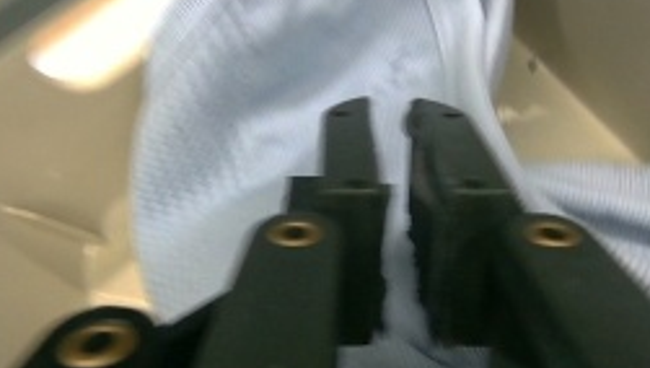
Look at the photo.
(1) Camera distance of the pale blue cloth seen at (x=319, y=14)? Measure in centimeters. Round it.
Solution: about 14 centimeters
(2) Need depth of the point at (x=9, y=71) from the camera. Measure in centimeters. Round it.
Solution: about 15 centimeters
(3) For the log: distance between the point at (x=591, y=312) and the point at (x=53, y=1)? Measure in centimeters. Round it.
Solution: about 14 centimeters
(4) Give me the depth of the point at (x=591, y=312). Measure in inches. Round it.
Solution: about 2 inches
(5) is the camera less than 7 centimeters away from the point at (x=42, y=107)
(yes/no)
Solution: no
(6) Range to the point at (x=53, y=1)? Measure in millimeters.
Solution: about 143 millimeters
